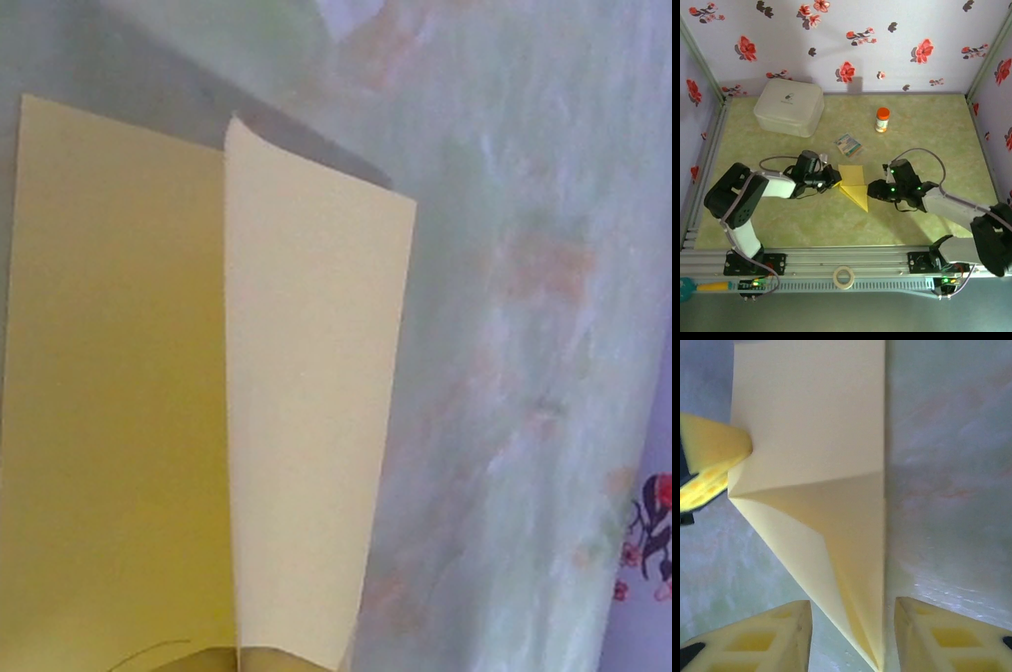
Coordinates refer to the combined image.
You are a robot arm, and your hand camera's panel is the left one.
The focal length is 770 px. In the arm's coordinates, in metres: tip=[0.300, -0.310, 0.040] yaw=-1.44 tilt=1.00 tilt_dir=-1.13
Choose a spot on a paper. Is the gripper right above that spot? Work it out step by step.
Paper: pixel (191, 421)
Spot straight below the gripper: (91, 584)
Error right in the picture ≈ 0.023 m
Error up in the picture ≈ 0.019 m
Picture right, in the arm's axes = (cos(yaw), sin(yaw)) = (cos(-1.44), sin(-1.44)) = (0.130, -0.991)
Picture up, in the arm's axes = (-sin(yaw), cos(yaw)) = (0.991, 0.130)
Move = error right · picture right + error up · picture up = 0.023 · (0.130, -0.991) + 0.019 · (0.991, 0.130) = (0.022, -0.020) m
Goal = tip + move = (0.300, -0.310) + (0.022, -0.020) = (0.322, -0.330) m
Distance to move = √(0.022² + (-0.020)²) = 0.030 m
Lined up (within 0.02 m)? 0.030 ≥ 0.02, so no
